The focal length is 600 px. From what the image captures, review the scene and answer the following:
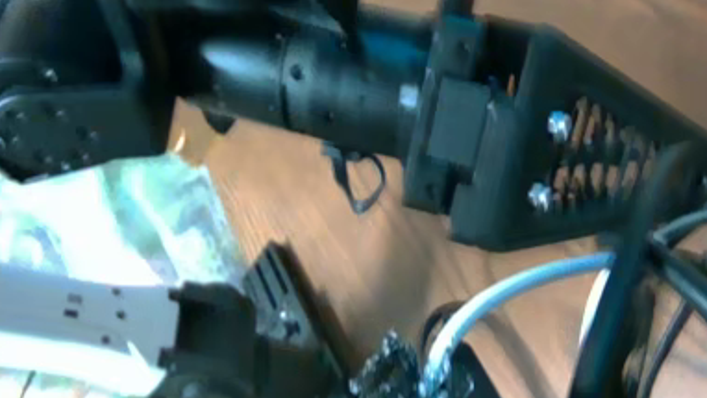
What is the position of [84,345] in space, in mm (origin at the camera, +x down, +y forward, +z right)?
(90, 390, -165)

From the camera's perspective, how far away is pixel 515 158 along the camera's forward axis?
0.538 feet

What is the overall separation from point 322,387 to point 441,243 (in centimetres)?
15.5

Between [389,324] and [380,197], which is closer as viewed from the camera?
[389,324]

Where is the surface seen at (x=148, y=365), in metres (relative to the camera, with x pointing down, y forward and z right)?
(0.107, 0.406, -0.131)

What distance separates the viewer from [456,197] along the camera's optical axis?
182 millimetres

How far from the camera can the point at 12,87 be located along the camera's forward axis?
0.705 ft

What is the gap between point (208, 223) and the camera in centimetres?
105.6

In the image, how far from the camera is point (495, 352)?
428 millimetres

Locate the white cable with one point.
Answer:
(528, 280)

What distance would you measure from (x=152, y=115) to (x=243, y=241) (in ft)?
1.856

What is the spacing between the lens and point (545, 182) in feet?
0.559

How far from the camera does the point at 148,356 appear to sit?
1.341ft

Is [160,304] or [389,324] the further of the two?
[389,324]

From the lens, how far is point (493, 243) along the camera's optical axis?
17.4cm

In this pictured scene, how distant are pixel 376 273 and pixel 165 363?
0.694ft

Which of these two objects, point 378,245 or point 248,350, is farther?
point 378,245

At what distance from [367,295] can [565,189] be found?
0.401 meters
